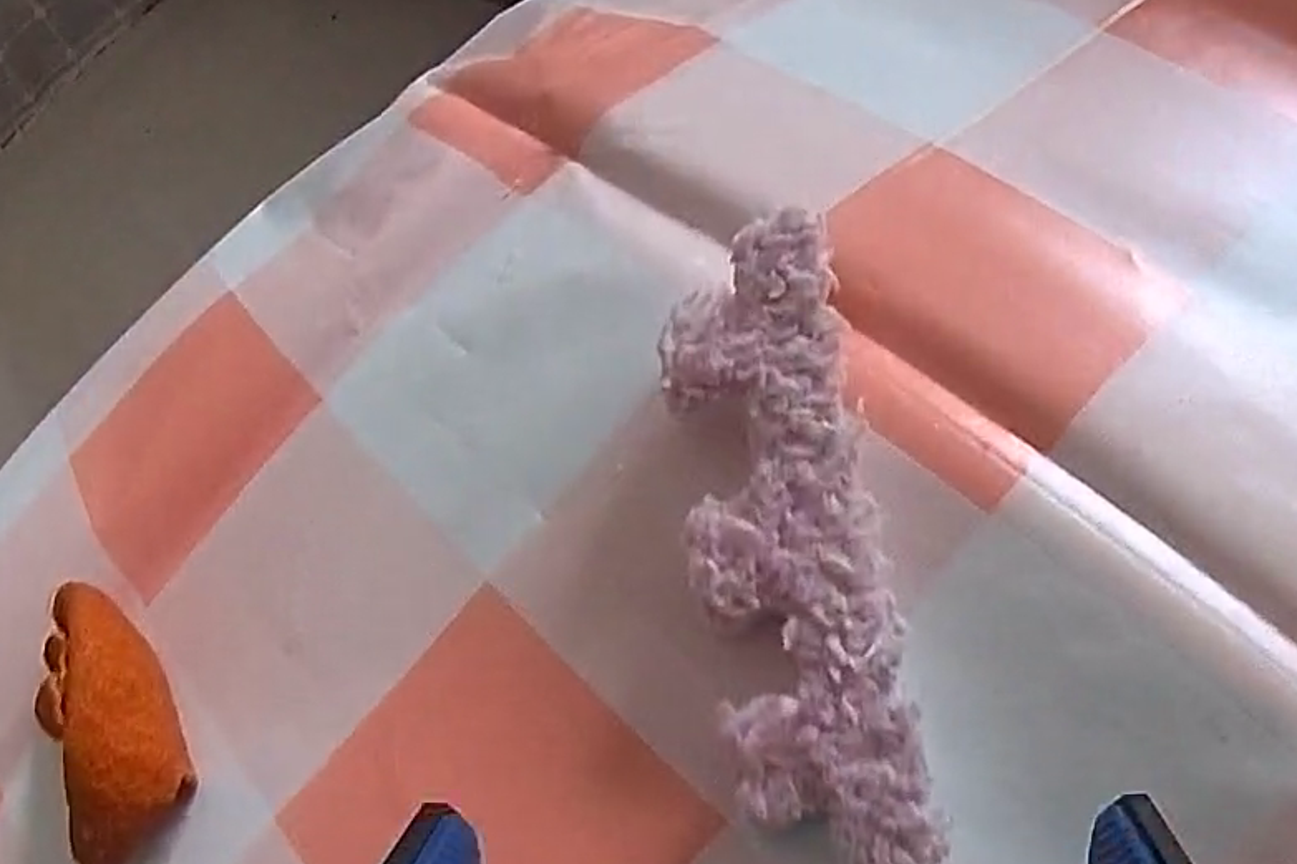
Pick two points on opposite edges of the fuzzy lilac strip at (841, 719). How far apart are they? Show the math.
Actual span ≈ 2.5 cm
Opposite edges: (731, 743), (914, 704)
Apparent span = sqrt((914 - 731)^2 + (743 - 704)^2) = 187 px
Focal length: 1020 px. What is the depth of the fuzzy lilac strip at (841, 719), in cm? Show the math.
Distance from the camera = focal length * actual span / apparent span = 1020 * 2.5 / 187 = 13.6 cm
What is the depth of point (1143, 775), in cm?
12.5
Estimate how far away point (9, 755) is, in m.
0.165
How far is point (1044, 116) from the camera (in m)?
0.175
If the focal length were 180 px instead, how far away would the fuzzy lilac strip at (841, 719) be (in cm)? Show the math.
Distance from the camera = focal length * actual span / apparent span = 180 * 2.5 / 187 = 2.4 cm
